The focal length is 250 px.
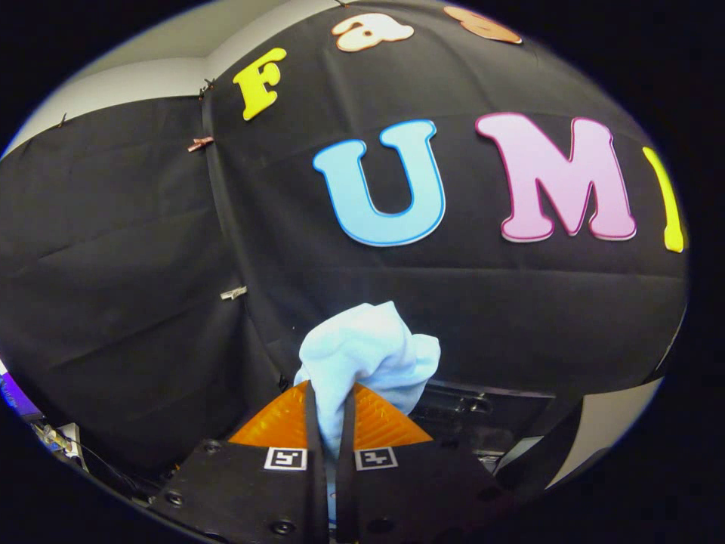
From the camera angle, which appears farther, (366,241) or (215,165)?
(215,165)

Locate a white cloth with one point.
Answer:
(368, 360)

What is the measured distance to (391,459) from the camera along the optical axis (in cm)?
5.8

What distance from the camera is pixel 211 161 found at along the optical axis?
75.6 centimetres

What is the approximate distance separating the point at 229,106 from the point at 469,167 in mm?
889

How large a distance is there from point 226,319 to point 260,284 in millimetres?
205

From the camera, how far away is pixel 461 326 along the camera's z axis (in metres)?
0.56

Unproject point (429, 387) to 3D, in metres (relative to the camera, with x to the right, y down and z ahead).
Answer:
(0.092, 0.169, 0.282)

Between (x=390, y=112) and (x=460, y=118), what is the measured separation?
16.0 cm

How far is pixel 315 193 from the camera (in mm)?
620

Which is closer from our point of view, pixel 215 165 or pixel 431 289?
pixel 431 289

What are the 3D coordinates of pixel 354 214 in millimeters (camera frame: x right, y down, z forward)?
(-17, -163, 592)

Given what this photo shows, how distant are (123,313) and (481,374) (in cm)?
108.1

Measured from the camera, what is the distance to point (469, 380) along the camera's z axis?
588 millimetres

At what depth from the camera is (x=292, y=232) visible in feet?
2.30

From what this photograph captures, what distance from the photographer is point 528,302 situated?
466mm

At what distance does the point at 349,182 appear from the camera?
1.854 feet

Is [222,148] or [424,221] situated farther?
[222,148]
